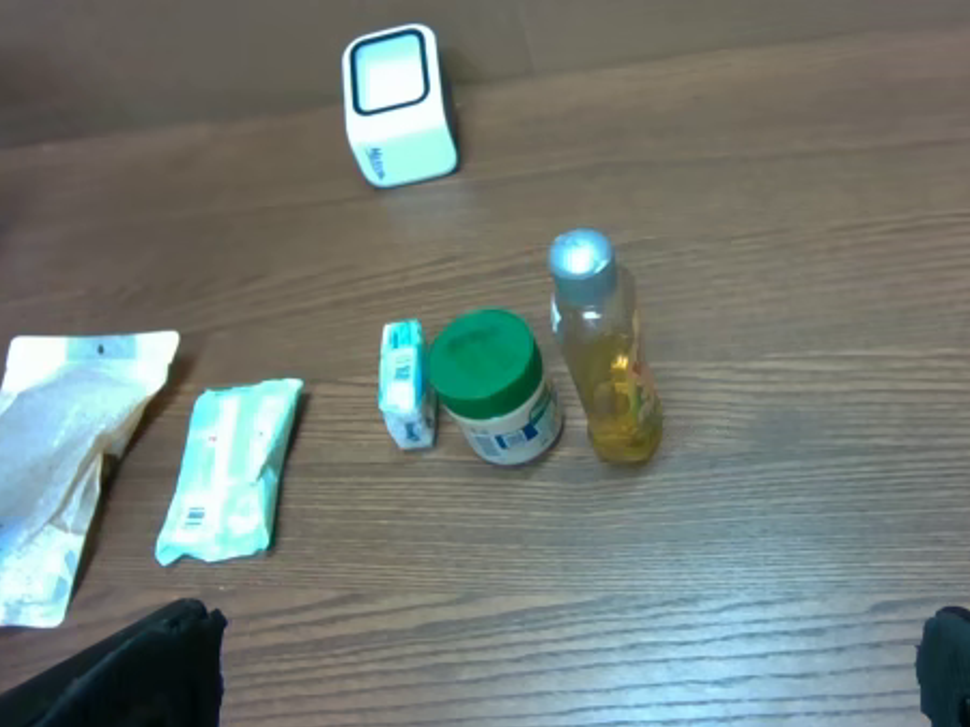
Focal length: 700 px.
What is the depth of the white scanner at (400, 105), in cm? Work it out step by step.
Physical size ≈ 8.9 cm
Edges: (347, 116), (444, 97)
Apparent size = √((444 - 347)² + (116 - 97)²) = 99 px
Depth = focal length · physical size / apparent size = 700 · 8.9 / 99 = 62.9 cm
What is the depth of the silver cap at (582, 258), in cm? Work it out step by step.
Physical size ≈ 3.4 cm
Edges: (582, 229), (582, 302)
Apparent size = 302 - 229 = 73 px
Depth = focal length · physical size / apparent size = 700 · 3.4 / 73 = 32.6 cm
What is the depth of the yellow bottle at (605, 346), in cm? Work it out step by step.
Physical size ≈ 4.0 cm
Edges: (564, 356), (640, 339)
Apparent size = √((640 - 564)² + (356 - 339)²) = 78 px
Depth = focal length · physical size / apparent size = 700 · 4.0 / 78 = 35.9 cm
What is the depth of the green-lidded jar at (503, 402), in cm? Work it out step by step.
Physical size ≈ 9.9 cm
Edges: (460, 316), (531, 458)
Apparent size = √((531 - 460)² + (458 - 316)²) = 159 px
Depth = focal length · physical size / apparent size = 700 · 9.9 / 159 = 43.6 cm
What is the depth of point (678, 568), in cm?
40.0
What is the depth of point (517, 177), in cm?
62.7
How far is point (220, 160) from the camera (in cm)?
73.7
